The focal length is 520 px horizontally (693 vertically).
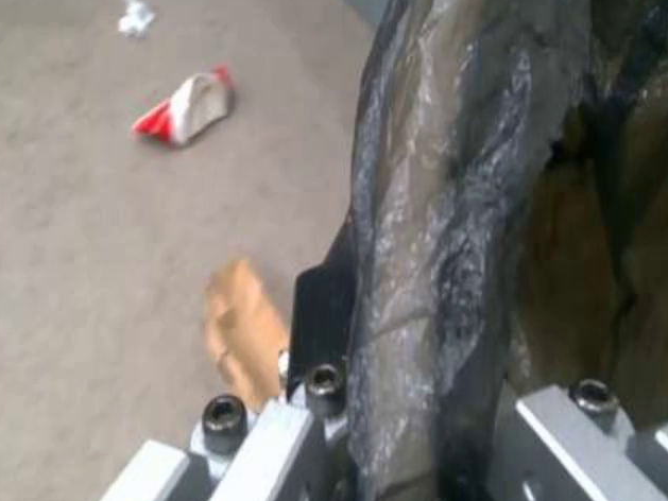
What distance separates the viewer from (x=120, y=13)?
3.259ft

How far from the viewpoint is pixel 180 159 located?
73.4 centimetres

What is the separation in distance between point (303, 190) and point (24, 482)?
39.2 cm

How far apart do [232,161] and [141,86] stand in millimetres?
238

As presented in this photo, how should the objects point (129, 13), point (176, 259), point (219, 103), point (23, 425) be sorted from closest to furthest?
1. point (23, 425)
2. point (176, 259)
3. point (219, 103)
4. point (129, 13)

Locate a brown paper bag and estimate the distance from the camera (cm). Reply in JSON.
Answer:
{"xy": [244, 334], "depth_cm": 52.5}

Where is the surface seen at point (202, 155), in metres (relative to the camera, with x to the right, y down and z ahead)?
(-0.187, -0.101, 0.737)

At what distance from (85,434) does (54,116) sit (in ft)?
1.549

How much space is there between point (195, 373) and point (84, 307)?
161 mm

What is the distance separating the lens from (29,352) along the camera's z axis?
1.852ft

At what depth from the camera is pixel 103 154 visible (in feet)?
2.460

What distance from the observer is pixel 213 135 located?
760 millimetres

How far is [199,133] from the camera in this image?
2.502 feet

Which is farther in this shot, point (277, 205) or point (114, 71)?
point (114, 71)

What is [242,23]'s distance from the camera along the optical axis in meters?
0.938

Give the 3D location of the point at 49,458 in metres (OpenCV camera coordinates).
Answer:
(-0.275, 0.151, 0.496)

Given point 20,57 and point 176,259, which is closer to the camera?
point 176,259

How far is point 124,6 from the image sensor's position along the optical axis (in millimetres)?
1009
